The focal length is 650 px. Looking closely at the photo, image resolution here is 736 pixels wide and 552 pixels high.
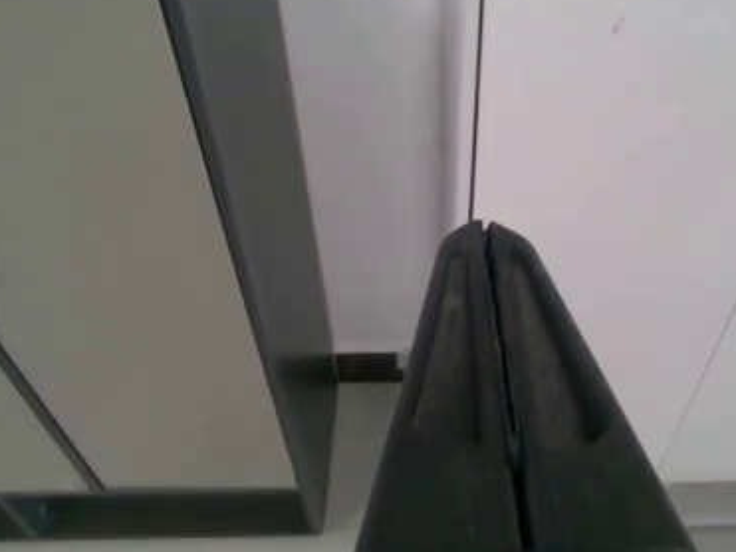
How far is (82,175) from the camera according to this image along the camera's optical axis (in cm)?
49.2

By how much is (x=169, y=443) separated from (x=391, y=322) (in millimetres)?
399

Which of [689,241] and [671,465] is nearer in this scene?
[689,241]

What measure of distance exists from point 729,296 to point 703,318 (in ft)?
0.11

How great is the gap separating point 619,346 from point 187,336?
0.42m

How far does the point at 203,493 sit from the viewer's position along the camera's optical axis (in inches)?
33.08

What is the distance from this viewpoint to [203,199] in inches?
20.09

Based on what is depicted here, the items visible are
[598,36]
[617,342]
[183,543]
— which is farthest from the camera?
[183,543]

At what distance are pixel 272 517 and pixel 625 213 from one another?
23.45 inches

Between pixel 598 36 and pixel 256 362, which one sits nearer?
pixel 598 36

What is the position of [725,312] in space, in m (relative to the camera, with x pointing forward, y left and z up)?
(0.586, -0.340, -0.035)

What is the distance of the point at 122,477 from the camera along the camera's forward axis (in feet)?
2.75

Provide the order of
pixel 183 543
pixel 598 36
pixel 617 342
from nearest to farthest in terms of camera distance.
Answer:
1. pixel 598 36
2. pixel 617 342
3. pixel 183 543

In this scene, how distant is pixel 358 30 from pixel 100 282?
1.228 ft

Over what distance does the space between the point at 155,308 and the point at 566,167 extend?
1.254 feet

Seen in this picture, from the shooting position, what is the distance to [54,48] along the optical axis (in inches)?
16.52

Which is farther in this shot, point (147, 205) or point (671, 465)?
point (671, 465)

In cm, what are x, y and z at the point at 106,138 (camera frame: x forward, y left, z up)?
(46.7, 18.0, 9.5)

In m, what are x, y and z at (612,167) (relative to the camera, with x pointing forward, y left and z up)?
(0.473, -0.184, 0.082)

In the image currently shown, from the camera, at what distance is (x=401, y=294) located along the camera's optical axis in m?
1.00

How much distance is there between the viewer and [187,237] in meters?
0.54

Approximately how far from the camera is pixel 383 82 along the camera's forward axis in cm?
75.4

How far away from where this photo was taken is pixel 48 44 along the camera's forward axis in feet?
1.37
